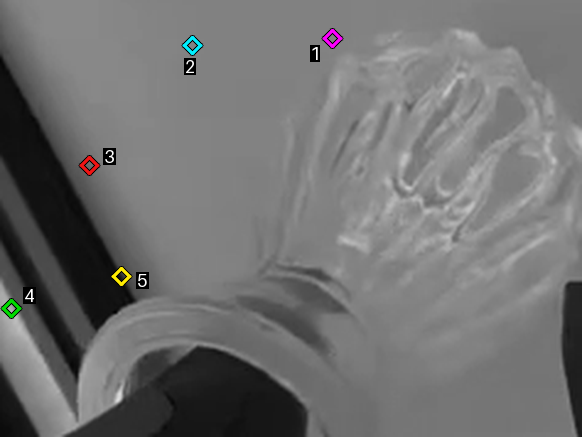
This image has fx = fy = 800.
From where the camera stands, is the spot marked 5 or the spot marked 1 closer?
spot marked 1

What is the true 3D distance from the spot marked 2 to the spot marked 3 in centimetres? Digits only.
4.3

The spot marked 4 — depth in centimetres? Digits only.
21.8

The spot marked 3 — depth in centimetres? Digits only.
21.1

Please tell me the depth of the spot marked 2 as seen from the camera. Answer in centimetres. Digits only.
19.4

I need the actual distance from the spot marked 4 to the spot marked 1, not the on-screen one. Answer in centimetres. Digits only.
11.2

